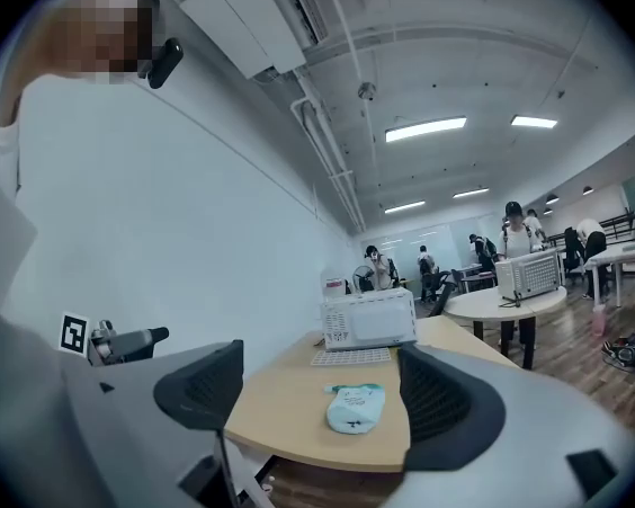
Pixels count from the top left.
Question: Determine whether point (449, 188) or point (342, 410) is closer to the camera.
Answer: Point (342, 410) is nearer the lens.

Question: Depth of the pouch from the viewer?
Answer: It's about 34.2 centimetres away.

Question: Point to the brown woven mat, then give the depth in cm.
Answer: I can't answer that: there isn't a brown woven mat in the photo.

